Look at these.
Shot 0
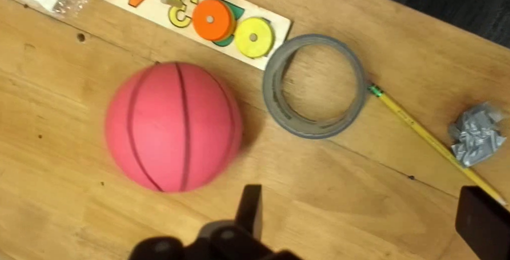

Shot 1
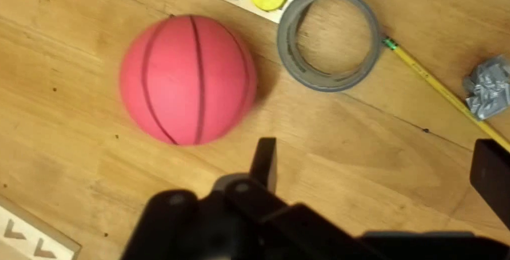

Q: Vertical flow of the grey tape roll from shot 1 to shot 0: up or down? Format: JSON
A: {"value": "down"}
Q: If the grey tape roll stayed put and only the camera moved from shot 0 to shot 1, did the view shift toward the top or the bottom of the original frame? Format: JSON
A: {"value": "the bottom"}
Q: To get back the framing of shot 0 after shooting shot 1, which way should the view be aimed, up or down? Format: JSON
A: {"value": "up"}
